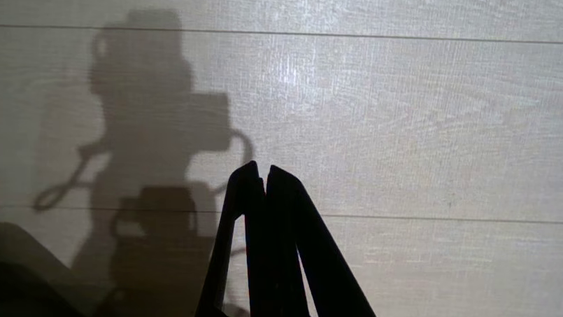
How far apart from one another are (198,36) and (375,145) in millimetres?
225

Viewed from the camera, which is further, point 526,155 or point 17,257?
point 526,155

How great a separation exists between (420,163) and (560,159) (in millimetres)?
157

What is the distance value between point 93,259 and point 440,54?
448 millimetres

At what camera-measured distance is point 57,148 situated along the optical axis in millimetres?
480

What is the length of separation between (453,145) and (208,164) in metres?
0.272

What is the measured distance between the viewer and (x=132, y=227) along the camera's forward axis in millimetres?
506

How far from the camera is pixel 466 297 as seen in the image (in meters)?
0.567

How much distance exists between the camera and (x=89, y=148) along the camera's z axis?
1.589 feet

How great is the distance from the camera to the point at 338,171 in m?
0.519

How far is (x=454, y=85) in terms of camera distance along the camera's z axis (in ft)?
1.684

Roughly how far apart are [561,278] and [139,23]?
57.0 cm

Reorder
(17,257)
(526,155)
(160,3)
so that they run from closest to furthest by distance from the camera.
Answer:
1. (160,3)
2. (17,257)
3. (526,155)

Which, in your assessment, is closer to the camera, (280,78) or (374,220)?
(280,78)

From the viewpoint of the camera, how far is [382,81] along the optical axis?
50.4cm

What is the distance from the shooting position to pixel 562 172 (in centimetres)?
54.6

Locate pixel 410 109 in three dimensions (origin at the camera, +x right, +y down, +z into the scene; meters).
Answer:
(0.137, -0.051, 0.513)

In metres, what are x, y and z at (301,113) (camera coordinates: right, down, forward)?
(0.020, -0.048, 0.502)

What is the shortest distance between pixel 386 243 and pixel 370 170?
91mm

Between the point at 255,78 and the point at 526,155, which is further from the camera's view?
the point at 526,155

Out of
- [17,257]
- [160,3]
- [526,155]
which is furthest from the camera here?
[526,155]

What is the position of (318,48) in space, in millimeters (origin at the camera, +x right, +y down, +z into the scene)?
(37, -113, 490)

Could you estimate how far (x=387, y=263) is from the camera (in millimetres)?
547
